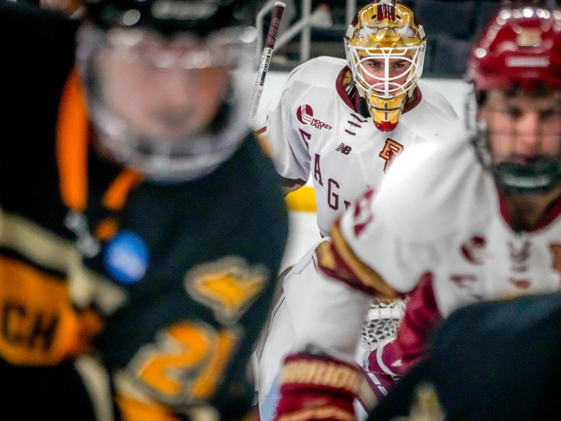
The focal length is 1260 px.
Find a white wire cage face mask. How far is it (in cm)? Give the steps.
Location: (168, 98)
Endpoints: (82, 81), (247, 112)
Size in the image = sqrt((247 - 82)^2 + (112 - 81)^2) = 168 px
True size ≈ 23.0 cm
Distance = focal length * true size / size in the image = 1260 * 23.0 / 168 = 172.5 cm
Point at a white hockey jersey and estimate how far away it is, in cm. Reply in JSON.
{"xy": [472, 233], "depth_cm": 215.6}
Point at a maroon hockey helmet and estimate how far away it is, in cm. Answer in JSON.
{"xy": [531, 51], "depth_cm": 205.8}
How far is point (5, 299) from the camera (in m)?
1.77
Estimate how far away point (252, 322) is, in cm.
189.0
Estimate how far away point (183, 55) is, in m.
1.71
